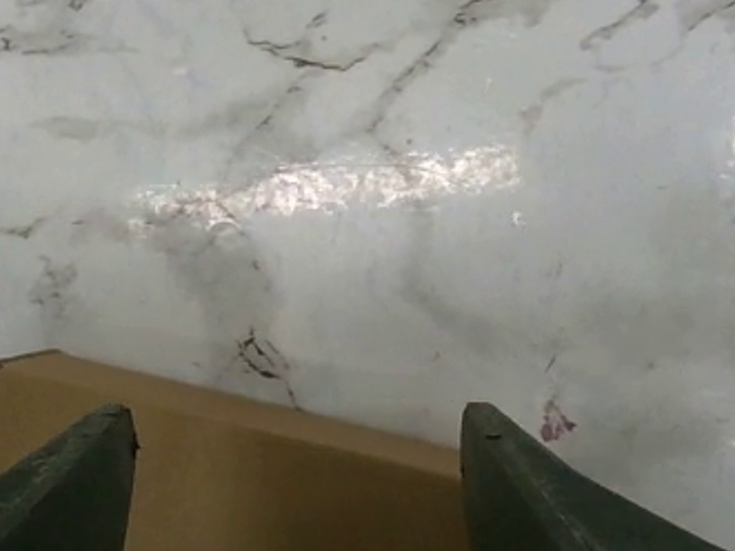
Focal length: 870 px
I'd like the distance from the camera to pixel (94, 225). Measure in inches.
About 8.6 in from the camera.
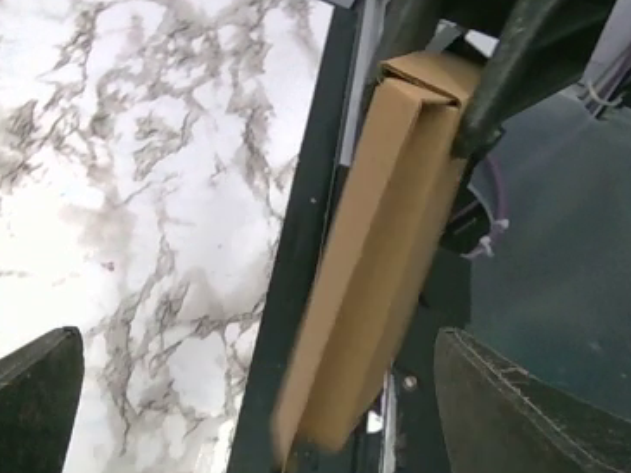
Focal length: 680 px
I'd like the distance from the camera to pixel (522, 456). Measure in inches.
About 3.8 in from the camera.
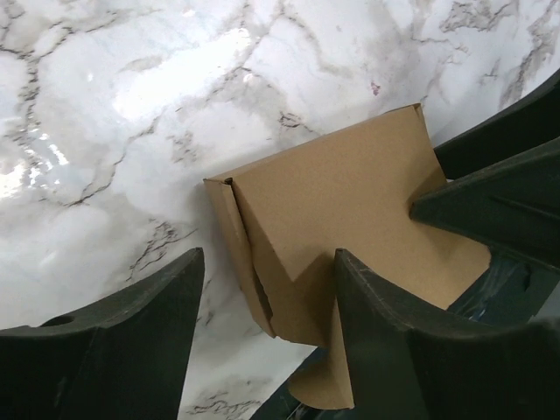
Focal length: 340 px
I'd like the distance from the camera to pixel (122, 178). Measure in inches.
About 6.1 in from the camera.
